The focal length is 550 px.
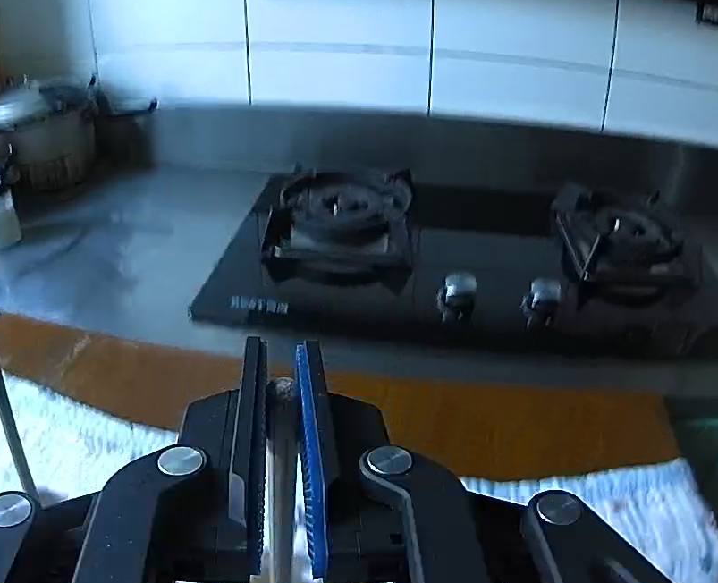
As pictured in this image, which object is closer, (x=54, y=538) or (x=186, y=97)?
(x=54, y=538)

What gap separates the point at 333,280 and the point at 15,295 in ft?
1.421

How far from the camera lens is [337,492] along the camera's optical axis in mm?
83

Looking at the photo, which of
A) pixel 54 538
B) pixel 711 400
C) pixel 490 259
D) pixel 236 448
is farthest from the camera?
pixel 490 259

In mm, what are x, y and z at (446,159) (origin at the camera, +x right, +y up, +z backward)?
(159, 229, -952)

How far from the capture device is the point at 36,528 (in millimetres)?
62

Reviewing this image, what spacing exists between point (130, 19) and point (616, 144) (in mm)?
937

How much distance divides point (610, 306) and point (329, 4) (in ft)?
2.141

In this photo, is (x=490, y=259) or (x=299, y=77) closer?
(x=490, y=259)

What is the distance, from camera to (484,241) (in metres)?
0.808

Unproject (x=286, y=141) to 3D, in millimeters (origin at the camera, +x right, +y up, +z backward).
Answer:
(-129, 271, -969)

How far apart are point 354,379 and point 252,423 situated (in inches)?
18.53

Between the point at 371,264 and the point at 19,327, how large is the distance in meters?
0.459

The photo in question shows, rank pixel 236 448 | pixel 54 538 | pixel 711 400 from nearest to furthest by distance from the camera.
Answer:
pixel 54 538, pixel 236 448, pixel 711 400

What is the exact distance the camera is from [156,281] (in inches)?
27.25

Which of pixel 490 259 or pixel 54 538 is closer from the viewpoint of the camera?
pixel 54 538

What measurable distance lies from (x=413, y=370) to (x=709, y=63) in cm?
79.4

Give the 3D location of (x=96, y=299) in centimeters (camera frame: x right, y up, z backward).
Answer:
(-33.3, -1.6, -64.9)

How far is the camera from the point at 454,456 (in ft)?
1.555

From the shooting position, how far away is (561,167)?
932 millimetres

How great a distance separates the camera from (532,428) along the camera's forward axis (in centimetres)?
50.2

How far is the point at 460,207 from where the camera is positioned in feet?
2.929

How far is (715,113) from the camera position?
853 mm
